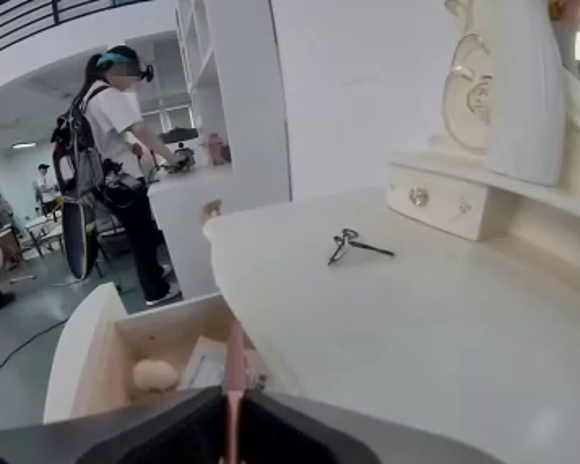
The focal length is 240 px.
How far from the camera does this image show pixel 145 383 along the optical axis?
22.7 cm

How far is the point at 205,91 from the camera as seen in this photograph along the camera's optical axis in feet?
4.606

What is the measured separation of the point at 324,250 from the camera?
295 millimetres

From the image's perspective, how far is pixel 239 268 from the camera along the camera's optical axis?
0.876 feet

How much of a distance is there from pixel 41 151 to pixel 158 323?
172.32 inches

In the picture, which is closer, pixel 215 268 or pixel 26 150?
pixel 215 268

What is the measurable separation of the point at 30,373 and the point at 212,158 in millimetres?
1747

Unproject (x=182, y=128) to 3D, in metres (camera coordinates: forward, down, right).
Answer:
(2.173, -1.024, -0.982)

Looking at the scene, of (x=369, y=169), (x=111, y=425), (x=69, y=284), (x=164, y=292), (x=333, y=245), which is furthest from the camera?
(x=69, y=284)

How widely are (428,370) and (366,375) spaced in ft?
0.137

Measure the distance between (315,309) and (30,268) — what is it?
3745 mm

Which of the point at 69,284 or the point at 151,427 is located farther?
the point at 69,284

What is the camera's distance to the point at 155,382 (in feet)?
0.760

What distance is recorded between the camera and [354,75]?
60.1 cm

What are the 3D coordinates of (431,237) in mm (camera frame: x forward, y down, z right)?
(317, 3, 187)

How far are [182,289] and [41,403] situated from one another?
1016 mm

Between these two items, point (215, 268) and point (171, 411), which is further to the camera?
point (215, 268)

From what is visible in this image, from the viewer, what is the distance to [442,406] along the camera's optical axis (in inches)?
4.49

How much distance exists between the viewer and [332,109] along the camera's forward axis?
2.397 feet

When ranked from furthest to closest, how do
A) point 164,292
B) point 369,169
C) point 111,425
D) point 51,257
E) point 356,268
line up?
point 51,257
point 164,292
point 369,169
point 356,268
point 111,425

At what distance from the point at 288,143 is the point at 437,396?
3.423 feet

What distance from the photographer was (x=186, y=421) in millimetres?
62

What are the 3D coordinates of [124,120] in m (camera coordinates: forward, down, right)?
(0.907, -0.523, -0.697)
